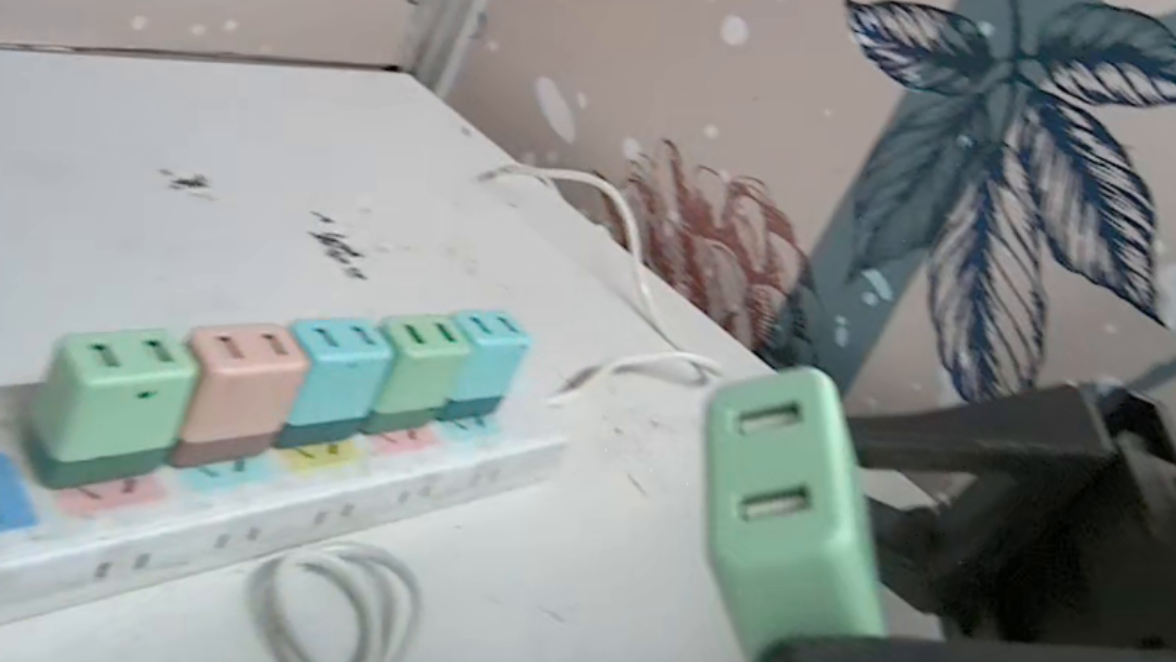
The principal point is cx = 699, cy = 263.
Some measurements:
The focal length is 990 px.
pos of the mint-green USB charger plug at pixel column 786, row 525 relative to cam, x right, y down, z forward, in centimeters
(1.5, 4.3, 16.6)
